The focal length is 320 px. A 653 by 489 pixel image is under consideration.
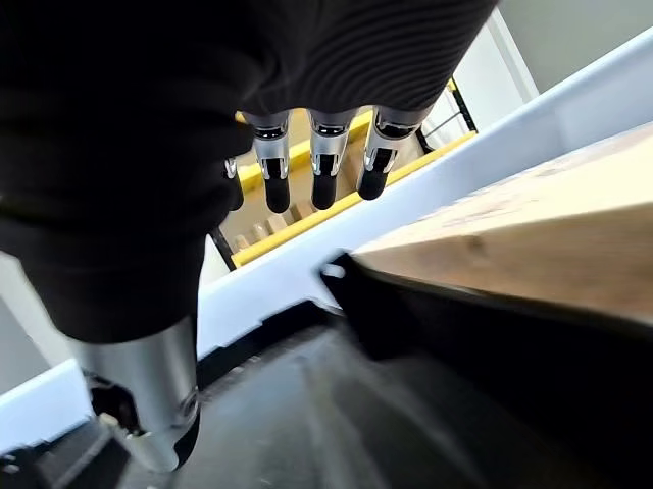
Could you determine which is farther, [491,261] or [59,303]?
[491,261]

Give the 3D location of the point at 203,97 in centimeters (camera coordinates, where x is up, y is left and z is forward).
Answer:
(2.5, 1.7, 5.0)

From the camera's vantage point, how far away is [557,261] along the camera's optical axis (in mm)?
90

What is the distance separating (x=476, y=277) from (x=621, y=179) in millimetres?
50

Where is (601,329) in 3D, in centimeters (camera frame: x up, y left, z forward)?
(-1.9, -7.8, 8.6)

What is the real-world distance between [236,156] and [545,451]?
150mm

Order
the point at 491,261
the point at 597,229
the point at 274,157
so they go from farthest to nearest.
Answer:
the point at 274,157 > the point at 491,261 > the point at 597,229

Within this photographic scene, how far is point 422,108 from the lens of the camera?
10.3cm

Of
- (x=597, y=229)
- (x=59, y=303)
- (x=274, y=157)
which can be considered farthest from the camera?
(x=274, y=157)

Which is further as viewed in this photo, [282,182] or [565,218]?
[282,182]

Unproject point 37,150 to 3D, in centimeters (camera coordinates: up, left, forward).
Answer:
(1.5, 3.6, 4.3)

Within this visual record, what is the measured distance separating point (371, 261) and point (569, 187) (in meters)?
0.10

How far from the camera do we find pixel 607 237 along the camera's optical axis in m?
0.08

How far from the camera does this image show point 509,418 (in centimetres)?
14.1

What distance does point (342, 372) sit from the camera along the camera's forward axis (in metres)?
0.25

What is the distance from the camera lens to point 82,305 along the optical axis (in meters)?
0.06

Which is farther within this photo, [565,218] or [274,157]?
[274,157]

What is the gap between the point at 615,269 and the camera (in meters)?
0.08

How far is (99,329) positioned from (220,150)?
4.1 cm

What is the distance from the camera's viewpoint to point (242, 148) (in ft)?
0.21

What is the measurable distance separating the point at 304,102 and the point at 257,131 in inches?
2.43

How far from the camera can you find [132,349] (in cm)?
6.5
